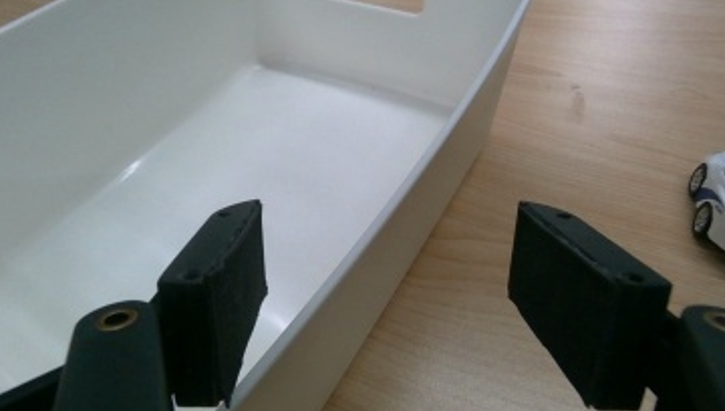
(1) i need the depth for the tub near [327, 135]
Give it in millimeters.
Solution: 274 mm
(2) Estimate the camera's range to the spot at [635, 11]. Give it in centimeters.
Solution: 34.5 cm
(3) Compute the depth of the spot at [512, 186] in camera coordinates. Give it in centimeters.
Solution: 23.7 cm
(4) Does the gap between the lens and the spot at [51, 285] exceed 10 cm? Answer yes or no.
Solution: yes
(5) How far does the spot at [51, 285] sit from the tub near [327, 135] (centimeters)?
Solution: 16.9 cm
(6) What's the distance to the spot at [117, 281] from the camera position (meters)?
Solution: 0.213 m
